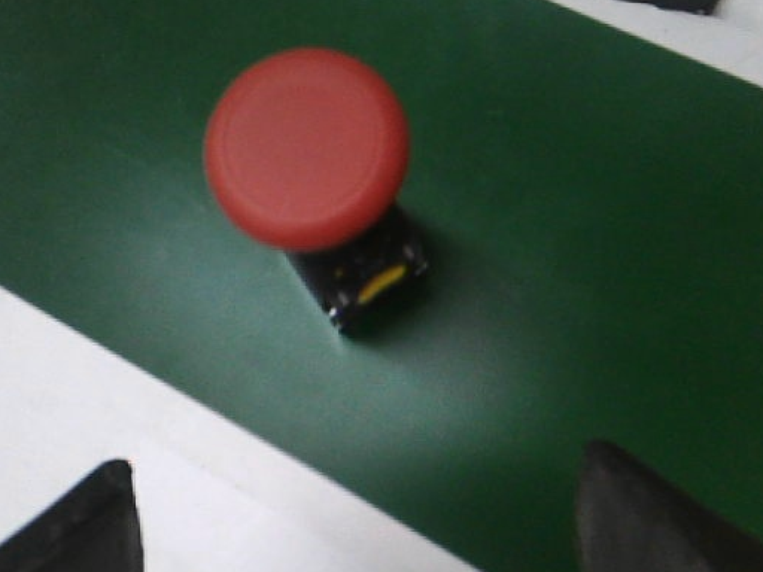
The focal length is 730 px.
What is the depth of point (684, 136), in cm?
20.1
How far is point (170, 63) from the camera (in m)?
0.224
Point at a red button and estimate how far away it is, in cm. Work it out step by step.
Position in the image: (306, 137)
Edge pixels: (234, 221), (379, 76)
Size in pixels = √((379 - 234)² + (221 - 76)²) = 205 px
Real size ≈ 3.7 cm
Distance from the camera = focal length · real size / size in pixels = 730 · 3.7 / 205 = 13.2 cm
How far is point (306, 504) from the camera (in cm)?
26.2
